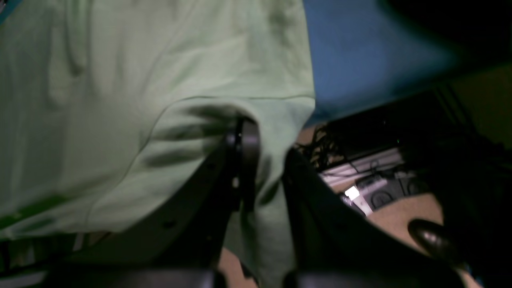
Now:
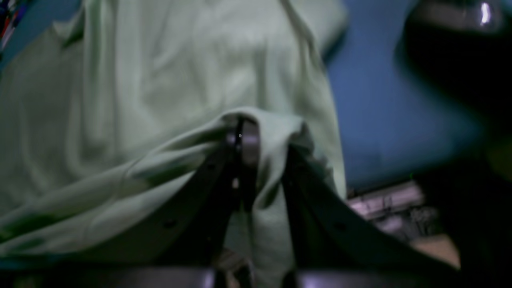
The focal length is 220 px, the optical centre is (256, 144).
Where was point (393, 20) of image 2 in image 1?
out of view
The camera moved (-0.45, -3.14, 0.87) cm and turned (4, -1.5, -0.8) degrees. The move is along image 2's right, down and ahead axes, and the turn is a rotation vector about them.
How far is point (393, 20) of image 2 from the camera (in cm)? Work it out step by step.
Match in image 1: out of view, so can't triangulate
Depth by eye ≈ 18.0 cm
